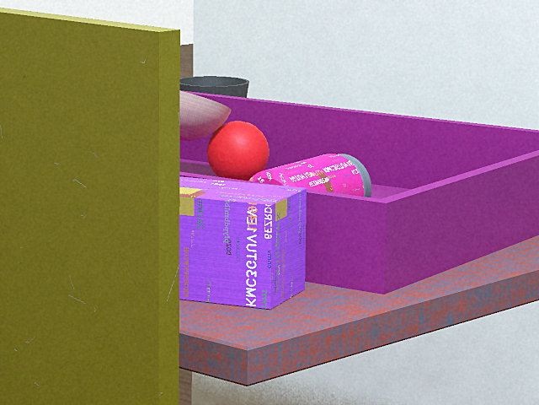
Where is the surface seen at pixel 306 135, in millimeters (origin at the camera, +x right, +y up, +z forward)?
(38, 69, 2186)

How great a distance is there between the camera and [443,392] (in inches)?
104.05

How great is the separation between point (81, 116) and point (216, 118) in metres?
0.634

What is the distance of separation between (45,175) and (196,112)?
58.5 cm

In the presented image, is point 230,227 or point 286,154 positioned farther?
point 286,154

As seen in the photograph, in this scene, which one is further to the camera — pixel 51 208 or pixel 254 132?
pixel 254 132

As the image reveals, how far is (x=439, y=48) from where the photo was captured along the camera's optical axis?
2.572 metres

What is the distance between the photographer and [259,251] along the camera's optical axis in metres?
1.644

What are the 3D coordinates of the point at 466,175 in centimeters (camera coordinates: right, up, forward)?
(16.9, 2.3, 181.0)

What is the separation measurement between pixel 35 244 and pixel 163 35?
0.675 ft

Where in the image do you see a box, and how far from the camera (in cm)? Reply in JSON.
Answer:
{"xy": [241, 242], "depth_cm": 164.9}

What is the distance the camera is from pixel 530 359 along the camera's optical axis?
8.346ft

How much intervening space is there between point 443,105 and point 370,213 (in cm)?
89.9

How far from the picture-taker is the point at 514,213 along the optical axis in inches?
74.28

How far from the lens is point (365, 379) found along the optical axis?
2.727 meters

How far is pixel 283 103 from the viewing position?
2200 mm

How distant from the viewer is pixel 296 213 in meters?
1.683

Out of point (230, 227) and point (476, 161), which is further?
point (476, 161)
